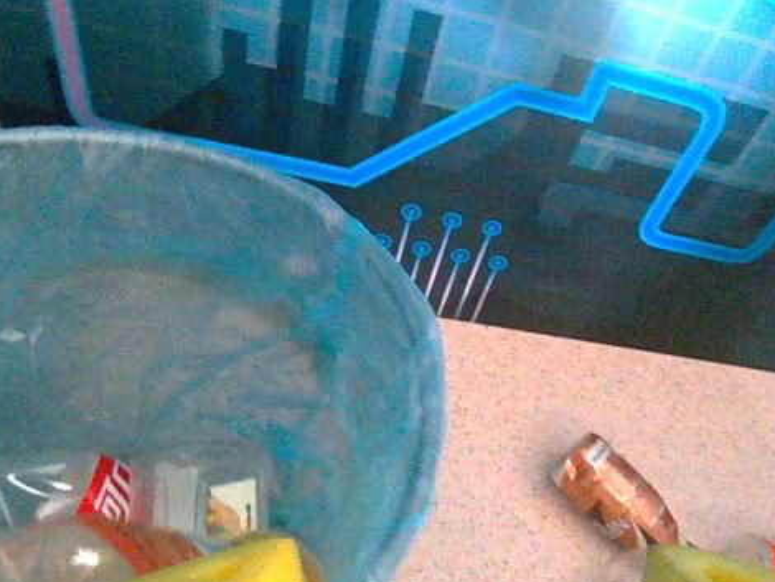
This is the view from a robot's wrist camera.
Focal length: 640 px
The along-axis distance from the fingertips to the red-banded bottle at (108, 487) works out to 7.9in.
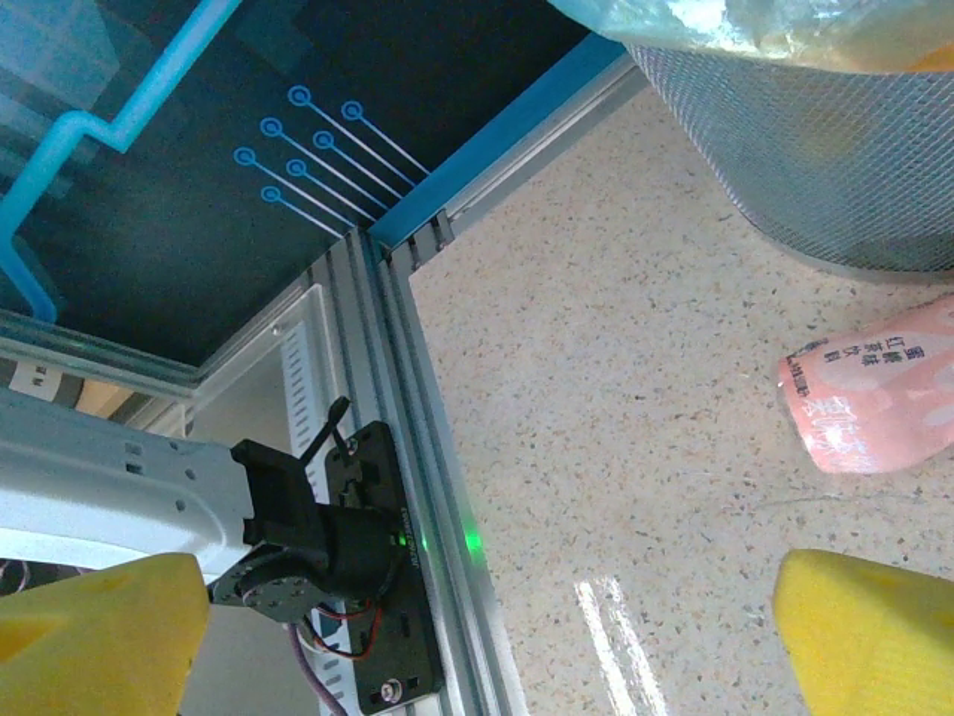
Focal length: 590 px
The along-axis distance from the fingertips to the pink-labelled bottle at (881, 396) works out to 4.9in.
